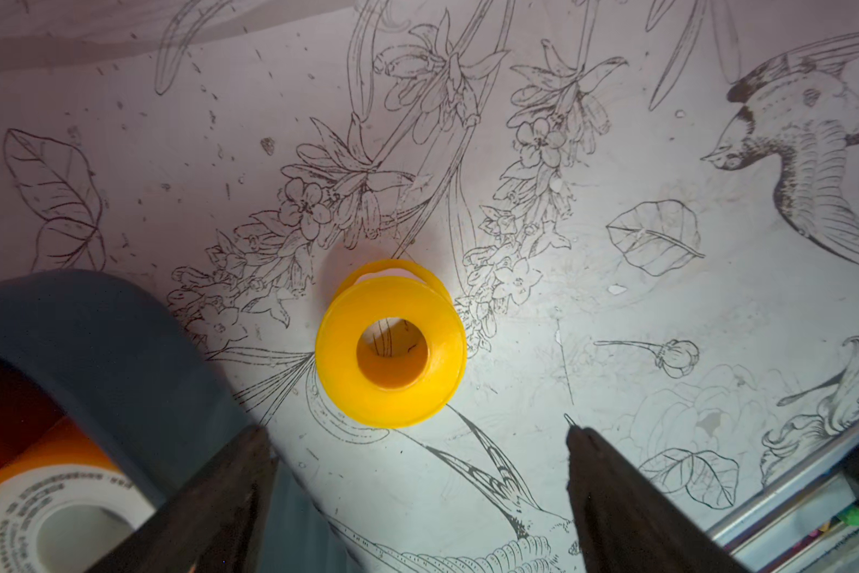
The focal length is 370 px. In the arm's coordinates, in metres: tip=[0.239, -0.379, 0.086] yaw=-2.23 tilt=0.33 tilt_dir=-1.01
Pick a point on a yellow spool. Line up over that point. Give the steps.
Yellow spool: pixel (390, 389)
Where the gripper would land: (406, 334)
Offset right in the image ≈ -0.008 m
Offset up in the image ≈ -0.010 m
Image right, in the arm's axes = (cos(yaw), sin(yaw)) = (cos(-2.23), sin(-2.23)) = (-0.612, -0.790)
Image up, in the arm's axes = (-sin(yaw), cos(yaw)) = (0.790, -0.612)
Move = offset right × image right + offset up × image up = -0.008 × (-0.612, -0.790) + (-0.010) × (0.790, -0.612) = (-0.003, 0.012) m
New position = tip + move = (0.239, -0.379) + (-0.003, 0.012) = (0.236, -0.367) m
Length of the move = √((-0.003)² + 0.012²) = 0.012 m
Lined up to begin with (within 0.02 m)? 0.012 < 0.02, so yes
